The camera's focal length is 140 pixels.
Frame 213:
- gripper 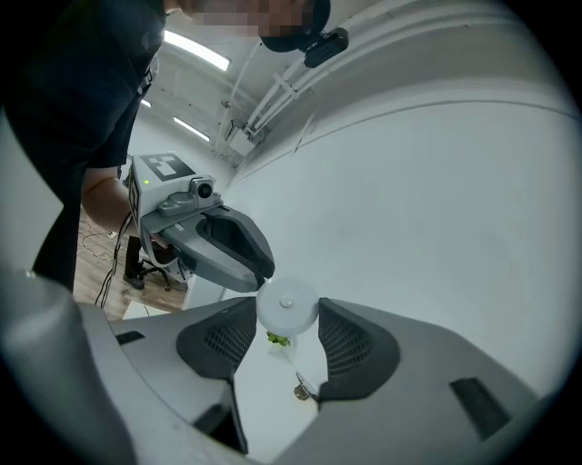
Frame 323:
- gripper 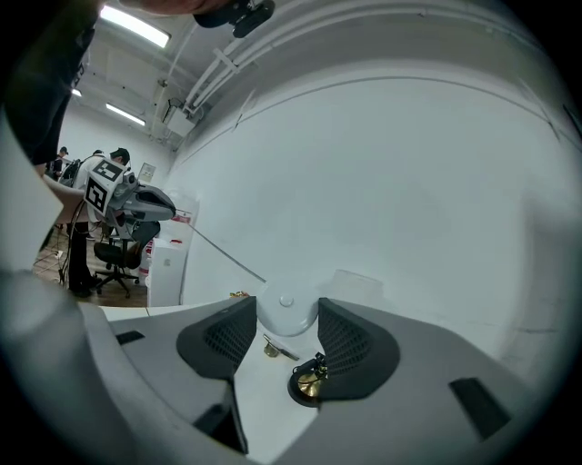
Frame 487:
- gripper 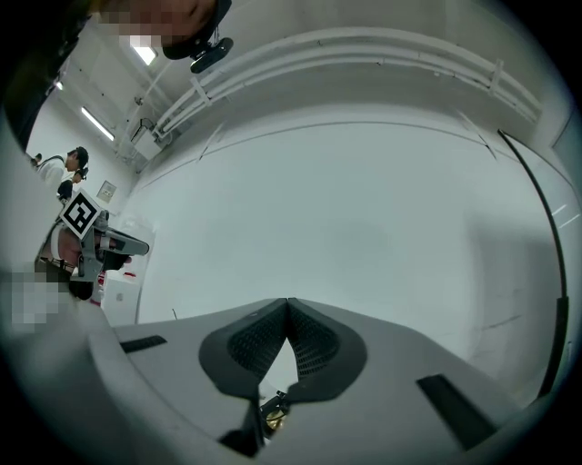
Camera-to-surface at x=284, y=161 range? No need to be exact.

77 centimetres

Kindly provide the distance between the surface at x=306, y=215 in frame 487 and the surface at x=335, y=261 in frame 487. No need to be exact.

22 centimetres

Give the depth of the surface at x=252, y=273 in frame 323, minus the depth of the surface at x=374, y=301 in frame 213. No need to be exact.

26 centimetres

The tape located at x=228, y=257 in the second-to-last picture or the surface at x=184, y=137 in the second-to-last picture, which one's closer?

The tape located at x=228, y=257 in the second-to-last picture

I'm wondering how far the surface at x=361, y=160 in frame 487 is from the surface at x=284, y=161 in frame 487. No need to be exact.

43 centimetres

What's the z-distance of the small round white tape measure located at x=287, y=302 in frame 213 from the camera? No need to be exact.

11 centimetres

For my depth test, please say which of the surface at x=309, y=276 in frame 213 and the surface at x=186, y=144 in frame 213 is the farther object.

The surface at x=186, y=144 in frame 213

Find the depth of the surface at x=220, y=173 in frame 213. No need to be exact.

430 centimetres

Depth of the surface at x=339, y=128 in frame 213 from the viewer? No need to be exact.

111 centimetres

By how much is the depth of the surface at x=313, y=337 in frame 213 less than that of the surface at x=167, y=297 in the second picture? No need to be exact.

57 centimetres

